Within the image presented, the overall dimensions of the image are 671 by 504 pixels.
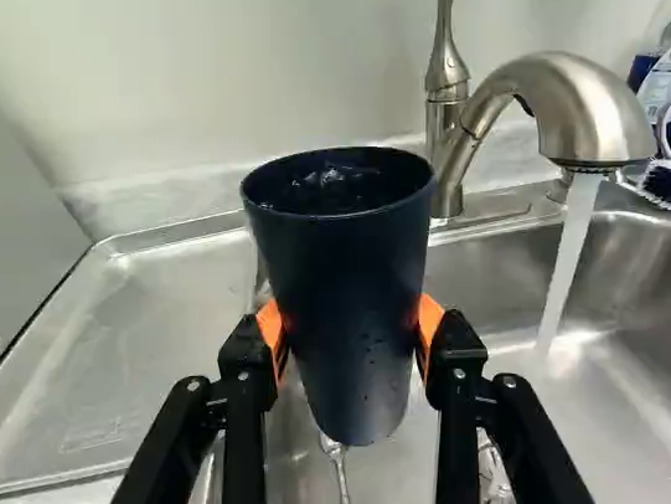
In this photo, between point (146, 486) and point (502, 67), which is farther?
point (502, 67)

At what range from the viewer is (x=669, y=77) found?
35.5 cm

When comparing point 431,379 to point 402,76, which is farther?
point 402,76

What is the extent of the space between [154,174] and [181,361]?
261 mm

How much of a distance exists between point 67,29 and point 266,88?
218 millimetres

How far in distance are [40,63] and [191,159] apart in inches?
7.19

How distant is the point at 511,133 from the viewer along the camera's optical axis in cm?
43.7

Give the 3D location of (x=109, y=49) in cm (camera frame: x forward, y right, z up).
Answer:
(34.0, -25.9, 23.3)

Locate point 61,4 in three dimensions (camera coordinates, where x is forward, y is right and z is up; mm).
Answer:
(312, -294, 266)

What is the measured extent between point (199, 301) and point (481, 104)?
1.238 feet

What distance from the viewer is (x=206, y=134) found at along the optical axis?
15.94 inches

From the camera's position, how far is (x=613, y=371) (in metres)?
0.399

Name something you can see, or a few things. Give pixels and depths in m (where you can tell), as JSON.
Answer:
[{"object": "tap", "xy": [561, 97], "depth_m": 0.148}, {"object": "dark cup", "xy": [344, 296]}]

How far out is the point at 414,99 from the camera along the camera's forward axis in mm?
412

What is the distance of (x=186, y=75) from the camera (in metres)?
0.365

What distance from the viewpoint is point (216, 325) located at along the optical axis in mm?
354

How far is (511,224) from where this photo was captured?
1.250ft

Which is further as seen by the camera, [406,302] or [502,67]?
[502,67]
